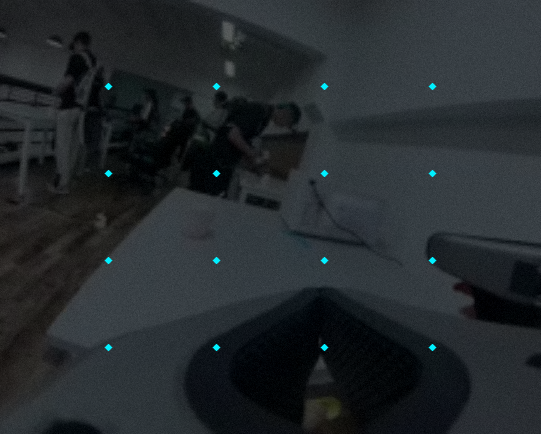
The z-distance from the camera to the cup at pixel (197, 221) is 0.707 m.
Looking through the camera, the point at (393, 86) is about 1.167 m away.
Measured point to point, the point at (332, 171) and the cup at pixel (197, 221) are 1.634 m apart.
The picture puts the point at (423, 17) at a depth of 0.922 m.
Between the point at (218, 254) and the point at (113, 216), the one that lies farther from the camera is the point at (113, 216).
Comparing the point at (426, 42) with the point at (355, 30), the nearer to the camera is the point at (426, 42).
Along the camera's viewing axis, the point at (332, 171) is 2.074 m out.
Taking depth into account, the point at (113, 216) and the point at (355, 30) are 3.084 m apart.
